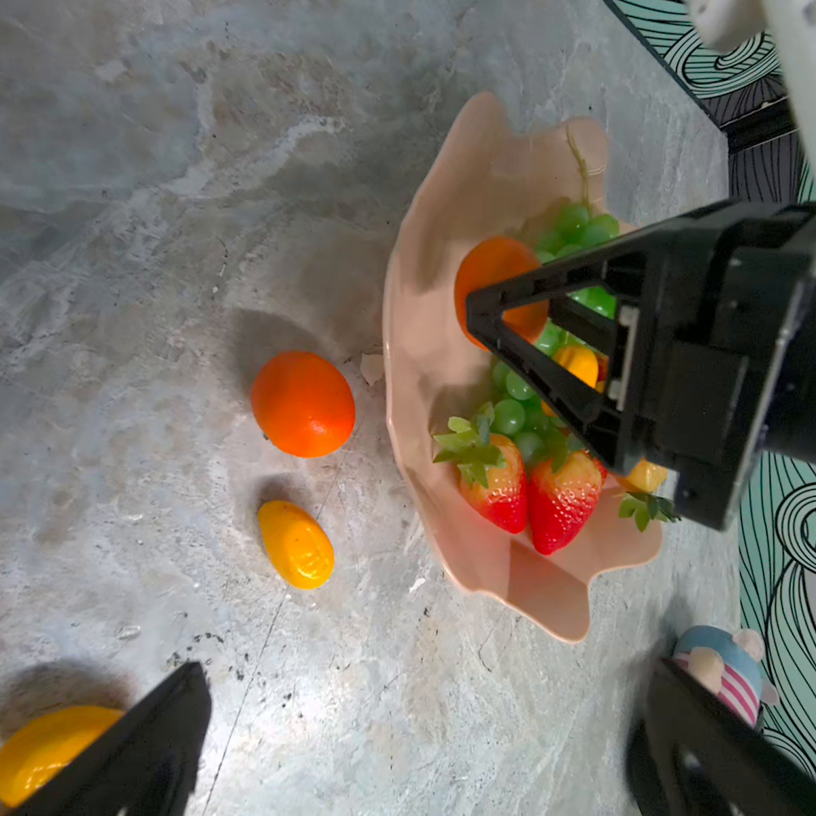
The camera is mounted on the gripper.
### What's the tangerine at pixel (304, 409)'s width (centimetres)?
Probably around 4 cm.

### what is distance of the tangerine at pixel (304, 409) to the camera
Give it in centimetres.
It's about 17 cm away.

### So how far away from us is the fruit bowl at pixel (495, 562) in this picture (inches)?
Its depth is about 9 in.

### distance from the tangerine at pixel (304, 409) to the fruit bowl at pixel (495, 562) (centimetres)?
The distance is about 12 cm.

